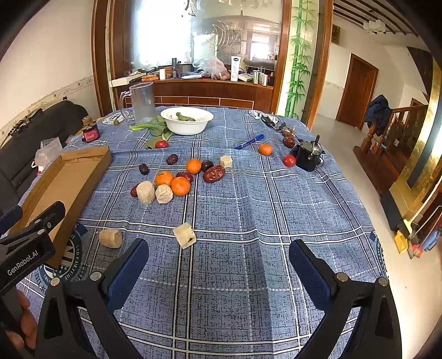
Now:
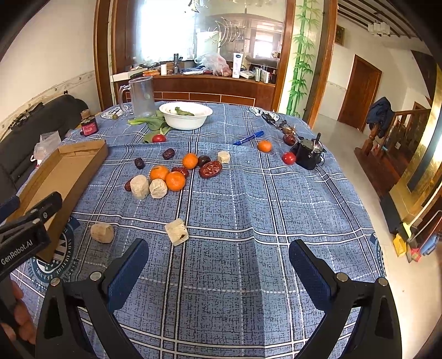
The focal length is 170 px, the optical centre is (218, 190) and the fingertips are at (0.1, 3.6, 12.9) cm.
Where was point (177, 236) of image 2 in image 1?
[185, 239]
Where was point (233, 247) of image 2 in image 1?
[239, 248]
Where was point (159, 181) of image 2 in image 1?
[164, 186]
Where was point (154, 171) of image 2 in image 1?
[159, 177]
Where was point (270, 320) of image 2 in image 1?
[277, 317]
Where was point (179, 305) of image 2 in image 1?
[189, 306]
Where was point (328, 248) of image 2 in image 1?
[329, 247]
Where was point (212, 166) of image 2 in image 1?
[216, 171]
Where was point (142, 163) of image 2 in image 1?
[146, 169]
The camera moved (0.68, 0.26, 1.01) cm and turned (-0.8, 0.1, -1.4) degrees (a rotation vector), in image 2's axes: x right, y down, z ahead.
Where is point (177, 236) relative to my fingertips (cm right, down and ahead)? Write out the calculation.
Match in image 1: (185, 239)
Lens distortion: small
Corrected for the turn = (185, 239) rotated by (0.8, -0.1, 1.4) degrees = (184, 236)
Shift in x = 184 − 177 = 7 px, too small to triangulate
Estimated depth ≈ 19.8 cm
Right of the camera ≈ -5.0 cm
Down from the camera ≈ 5.6 cm
Offset = (right, down, depth) − fingertips = (-5.0, 5.6, 19.8) − (0.1, 3.6, 12.9) = (-5.1, 2.0, 6.9) cm
Between the fingers? no
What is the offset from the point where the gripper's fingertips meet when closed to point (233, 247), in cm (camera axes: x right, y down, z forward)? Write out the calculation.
Match in image 1: (239, 248)
Lens distortion: small
Corrected for the turn = (239, 248) rotated by (0.8, -0.1, 1.4) degrees = (237, 246)
Shift in x = 237 − 233 = 4 px, too small to triangulate
Estimated depth ≈ 21.7 cm
Right of the camera ≈ 2.0 cm
Down from the camera ≈ 7.6 cm
Offset = (right, down, depth) − fingertips = (2.0, 7.6, 21.7) − (0.1, 3.6, 12.9) = (1.9, 4.0, 8.8) cm
Between the fingers? no
